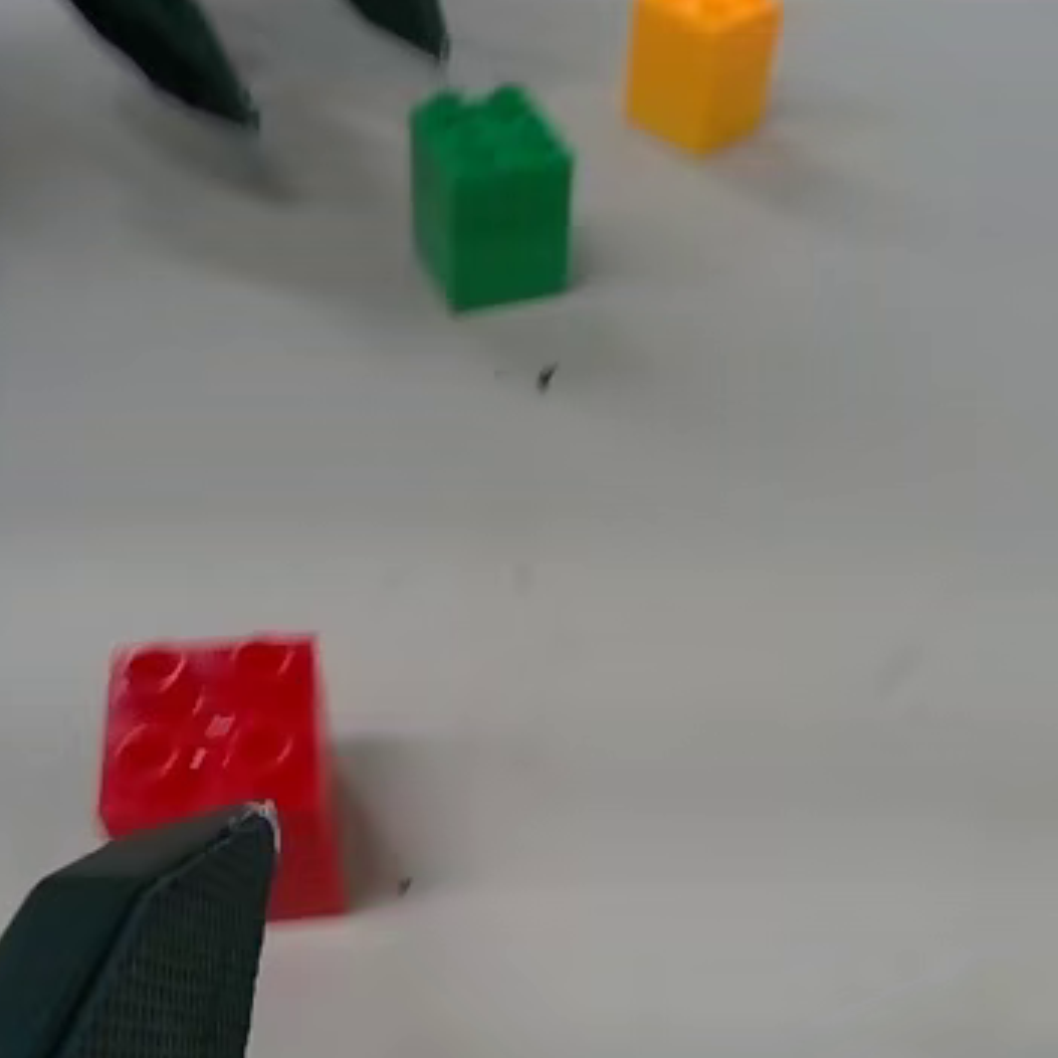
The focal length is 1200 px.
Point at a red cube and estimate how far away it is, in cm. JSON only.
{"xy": [218, 758], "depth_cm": 16.7}
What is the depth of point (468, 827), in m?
0.203
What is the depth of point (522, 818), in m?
0.204
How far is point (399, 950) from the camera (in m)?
0.189
